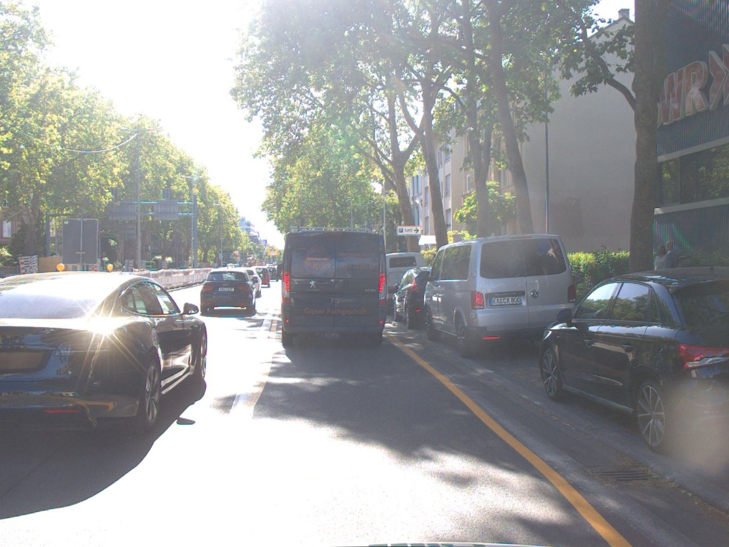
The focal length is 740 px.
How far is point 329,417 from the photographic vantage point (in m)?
7.62

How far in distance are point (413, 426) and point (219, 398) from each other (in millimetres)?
2699

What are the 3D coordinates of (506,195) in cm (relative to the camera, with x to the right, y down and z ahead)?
(896, -467, 4601)

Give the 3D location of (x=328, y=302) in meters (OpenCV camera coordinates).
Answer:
(-0.66, 0.52, 13.74)

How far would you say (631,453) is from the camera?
615cm

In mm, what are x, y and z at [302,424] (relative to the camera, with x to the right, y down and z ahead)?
(-608, 1420, 7320)

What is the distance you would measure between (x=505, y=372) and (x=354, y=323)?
390 centimetres

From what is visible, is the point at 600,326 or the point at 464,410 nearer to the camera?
the point at 600,326

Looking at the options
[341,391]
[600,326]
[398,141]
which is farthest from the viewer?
[398,141]

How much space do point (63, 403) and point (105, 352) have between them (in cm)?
49

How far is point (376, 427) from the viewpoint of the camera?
717 centimetres

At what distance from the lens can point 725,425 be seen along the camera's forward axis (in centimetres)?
554

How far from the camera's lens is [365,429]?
7268mm

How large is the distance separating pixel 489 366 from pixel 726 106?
587 inches

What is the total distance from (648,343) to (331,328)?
803 cm

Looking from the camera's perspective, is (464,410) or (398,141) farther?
(398,141)

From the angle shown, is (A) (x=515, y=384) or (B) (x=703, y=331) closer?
(B) (x=703, y=331)

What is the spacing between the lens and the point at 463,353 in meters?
12.7

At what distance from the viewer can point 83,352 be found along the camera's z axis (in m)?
5.82

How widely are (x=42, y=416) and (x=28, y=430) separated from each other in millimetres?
135

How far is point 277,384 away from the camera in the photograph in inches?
384

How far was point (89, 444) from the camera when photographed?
638 centimetres

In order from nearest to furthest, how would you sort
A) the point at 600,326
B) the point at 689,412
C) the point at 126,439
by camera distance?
1. the point at 689,412
2. the point at 126,439
3. the point at 600,326
